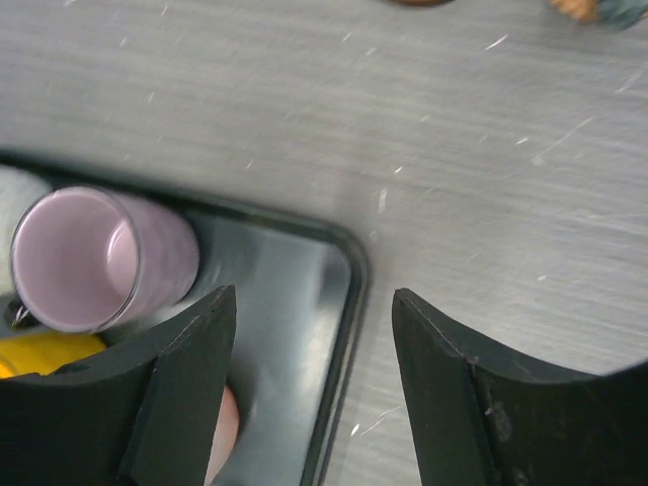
Roughly how far is pixel (258, 274) from pixel (389, 230) in the actual scene? Round it.
Looks like 4 inches.
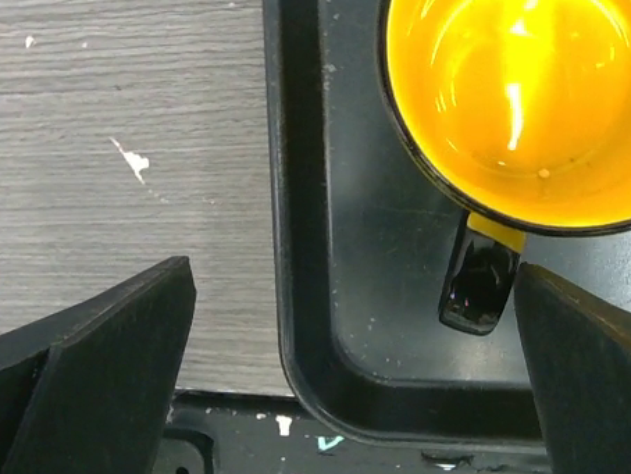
Roughly how far is pixel (441, 362) from pixel (380, 462) in the actual scene? Round it.
Looks like 2 inches.
